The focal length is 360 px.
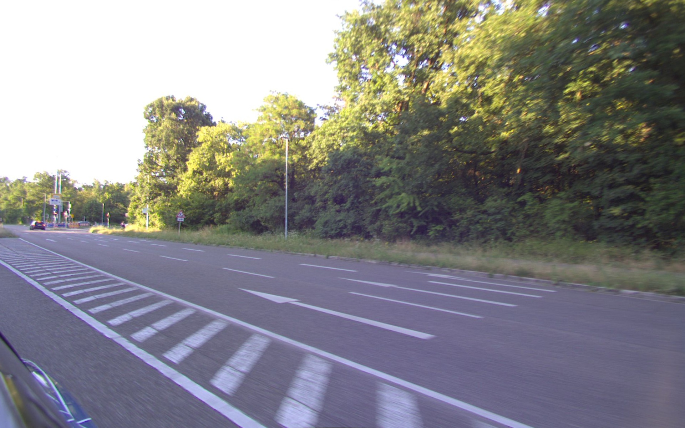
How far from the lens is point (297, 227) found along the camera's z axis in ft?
103

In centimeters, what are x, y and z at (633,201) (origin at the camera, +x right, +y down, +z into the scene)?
(1304, -48, 1567)

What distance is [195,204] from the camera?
47245mm

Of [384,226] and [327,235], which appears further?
[327,235]

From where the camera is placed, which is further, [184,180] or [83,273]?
[184,180]

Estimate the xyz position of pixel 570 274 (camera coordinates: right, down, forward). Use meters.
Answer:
(6.96, 1.79, 10.60)

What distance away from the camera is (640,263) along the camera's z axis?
13596 mm

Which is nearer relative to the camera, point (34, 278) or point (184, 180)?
point (34, 278)

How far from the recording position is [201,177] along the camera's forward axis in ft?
172

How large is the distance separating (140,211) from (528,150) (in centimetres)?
5311

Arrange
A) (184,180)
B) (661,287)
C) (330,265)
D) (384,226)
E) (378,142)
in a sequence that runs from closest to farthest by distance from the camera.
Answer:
(661,287) < (330,265) < (384,226) < (378,142) < (184,180)

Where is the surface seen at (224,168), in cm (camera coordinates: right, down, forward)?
(-1597, -610, 5025)

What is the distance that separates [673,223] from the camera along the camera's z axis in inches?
544

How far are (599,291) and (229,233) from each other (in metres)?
32.9

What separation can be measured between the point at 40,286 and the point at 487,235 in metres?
18.0

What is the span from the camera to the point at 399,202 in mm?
20976

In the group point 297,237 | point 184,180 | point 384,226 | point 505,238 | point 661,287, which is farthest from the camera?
point 184,180

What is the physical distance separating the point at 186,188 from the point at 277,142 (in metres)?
21.7

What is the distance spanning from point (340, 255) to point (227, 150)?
135 ft

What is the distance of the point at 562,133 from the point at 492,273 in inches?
446

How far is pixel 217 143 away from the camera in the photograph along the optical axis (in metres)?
53.5

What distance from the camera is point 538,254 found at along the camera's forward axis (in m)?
16.1

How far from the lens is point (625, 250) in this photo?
46.1 feet
